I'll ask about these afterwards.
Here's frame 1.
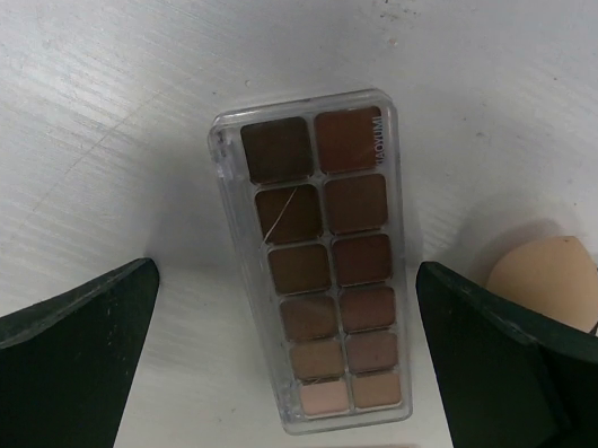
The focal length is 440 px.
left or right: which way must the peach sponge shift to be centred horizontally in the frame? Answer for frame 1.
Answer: left
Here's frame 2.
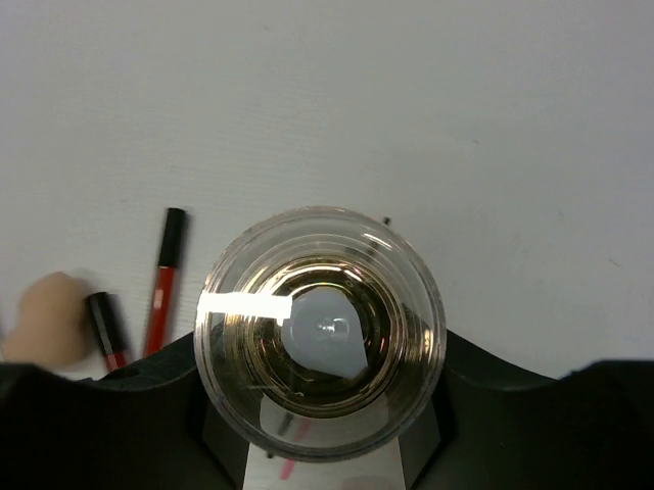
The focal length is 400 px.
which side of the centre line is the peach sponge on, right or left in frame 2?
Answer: left
